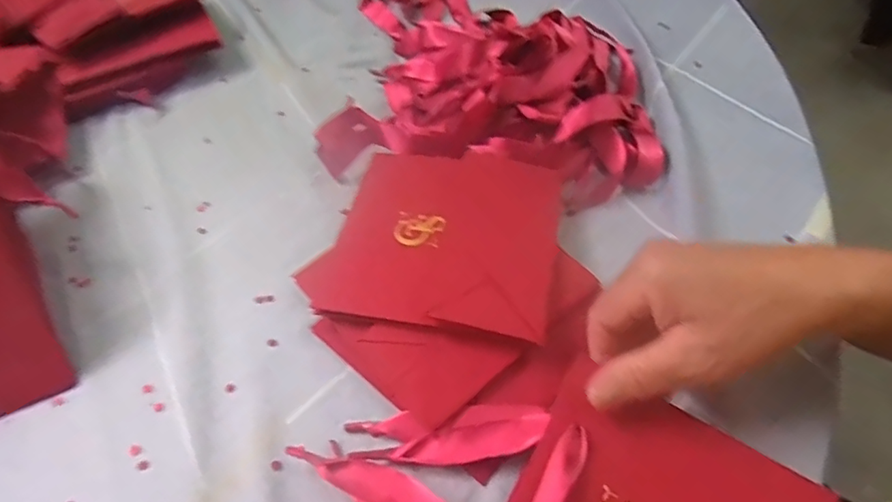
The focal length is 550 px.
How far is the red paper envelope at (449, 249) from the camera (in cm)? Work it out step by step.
Edge pixels: (297, 275), (551, 275)
Actual size ≈ 16.4 cm
Size in the image = 551 - 297 = 254 px
Depth = focal length × actual size / size in the image = 550 × 16.4 / 254 = 35.5 cm
